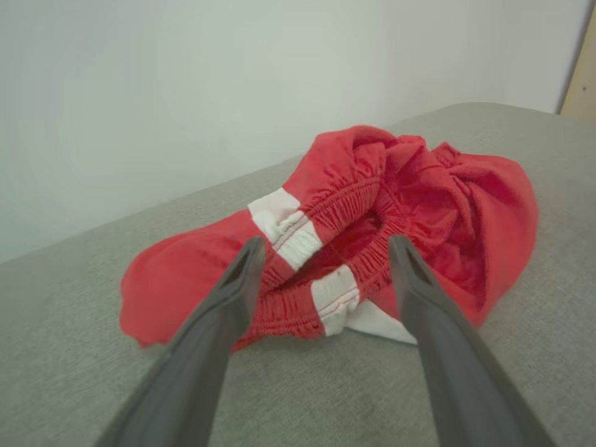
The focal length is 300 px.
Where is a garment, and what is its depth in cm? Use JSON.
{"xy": [453, 205], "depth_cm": 18.8}
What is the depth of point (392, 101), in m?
0.66
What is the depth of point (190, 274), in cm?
15.1
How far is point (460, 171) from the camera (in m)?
0.20
